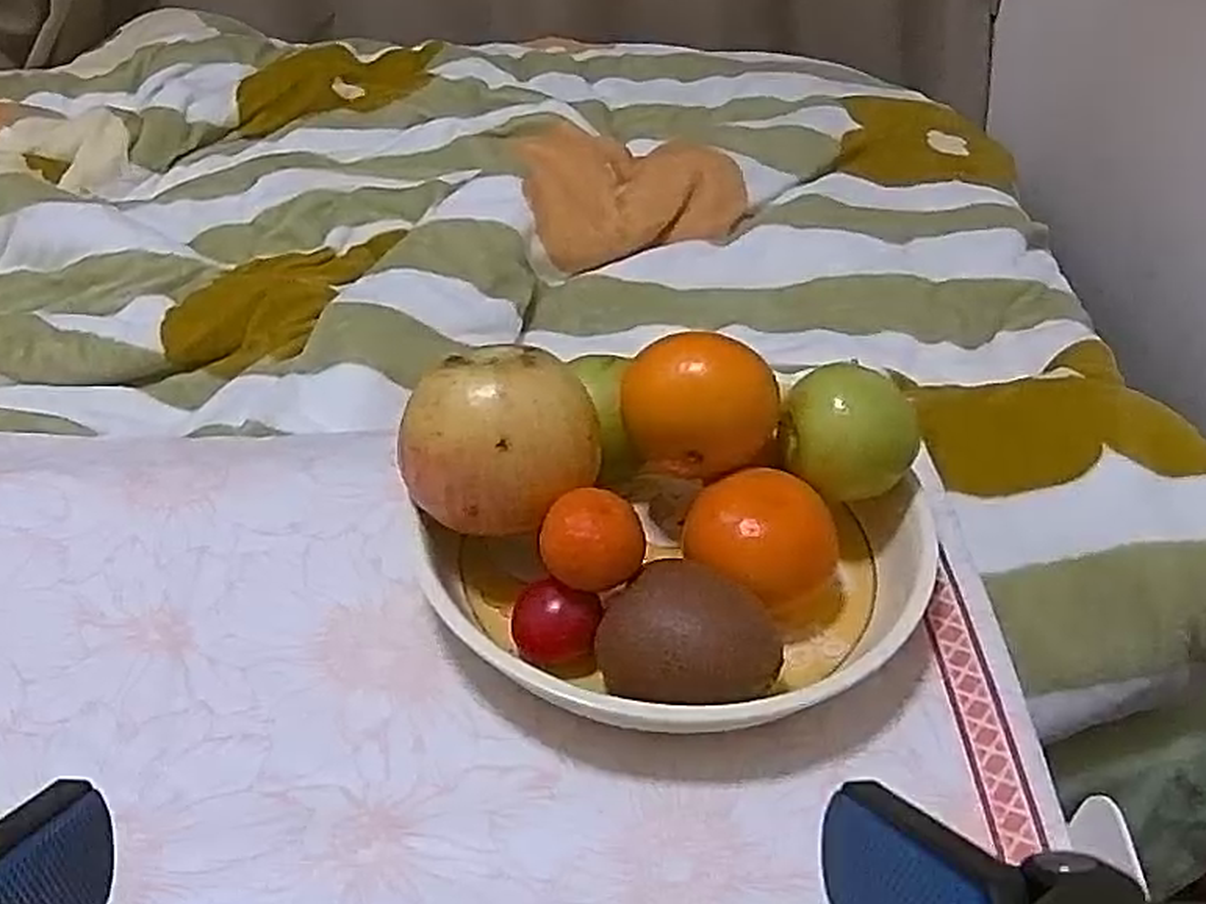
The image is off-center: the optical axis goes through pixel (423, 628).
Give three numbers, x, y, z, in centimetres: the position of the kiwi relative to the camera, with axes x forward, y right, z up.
(37.2, 7.4, -3.7)

